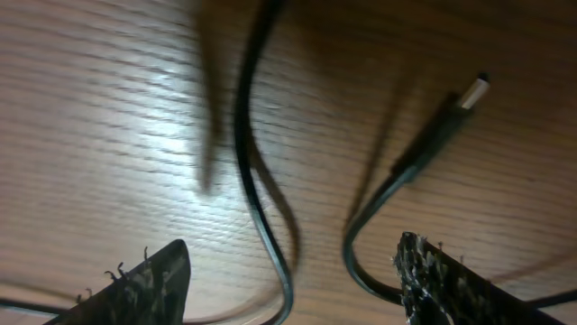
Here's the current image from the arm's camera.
Q1. Estimate the camera's range to the point at (554, 33). [mm]
A1. 82 millimeters

Q2. What's the difference between how far the point at (546, 248) is and how far the point at (554, 139) is from the camera, in mm?
A2. 33 millimeters

Q3. Estimate how far from the lens the point at (345, 273) is. [mm]
A3. 138 millimeters

Q4. Distance from the point at (362, 158) to the point at (554, 33), in mm?
A4. 63 millimeters

Q5. How far is the point at (324, 106) from me, looking through this camera, in mm?
A5. 91 millimeters

